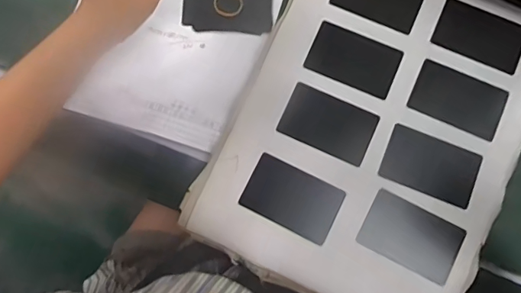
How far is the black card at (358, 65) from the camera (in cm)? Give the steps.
Endpoints: (312, 43), (394, 76)
Actual span: about 8.5 cm
Span in pixels = sqrt((394 - 312)^2 + (76 - 43)^2) = 88 px
Focal length: about 460 px
Distance = focal length * actual span / span in pixels = 460 * 8.5 / 88 = 44.4 cm
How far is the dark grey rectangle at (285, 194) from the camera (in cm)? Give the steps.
Endpoints: (250, 178), (334, 219)
Actual span: about 8.5 cm
Span in pixels = sqrt((334 - 250)^2 + (219 - 178)^2) = 93 px
Distance = focal length * actual span / span in pixels = 460 * 8.5 / 93 = 42.0 cm
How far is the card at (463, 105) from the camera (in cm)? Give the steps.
Endpoints: (415, 82), (500, 117)
Actual span: about 8.7 cm
Span in pixels = sqrt((500 - 415)^2 + (117 - 82)^2) = 92 px
Distance = focal length * actual span / span in pixels = 460 * 8.7 / 92 = 43.5 cm
